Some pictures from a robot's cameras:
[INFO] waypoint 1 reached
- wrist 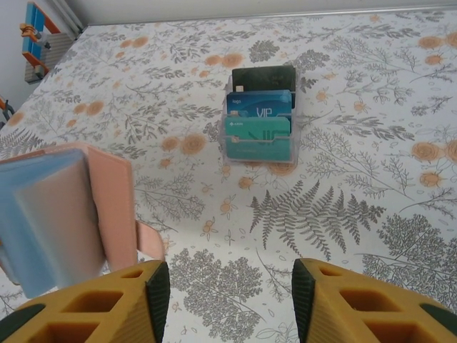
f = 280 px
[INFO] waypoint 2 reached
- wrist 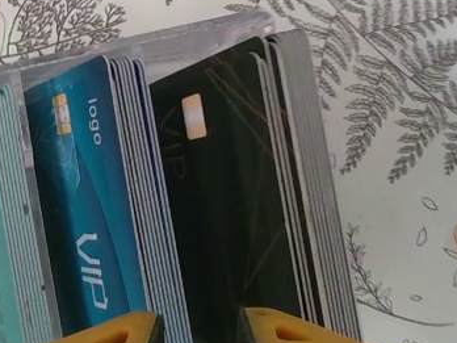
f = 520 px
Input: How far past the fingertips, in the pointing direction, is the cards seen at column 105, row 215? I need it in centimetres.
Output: 4.1 cm.
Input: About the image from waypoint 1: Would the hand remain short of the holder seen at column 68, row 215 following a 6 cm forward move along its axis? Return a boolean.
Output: True
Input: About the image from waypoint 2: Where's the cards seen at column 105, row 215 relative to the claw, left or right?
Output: Left.
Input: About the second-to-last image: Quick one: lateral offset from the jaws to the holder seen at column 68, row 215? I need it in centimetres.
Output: Left: 11.6 cm.
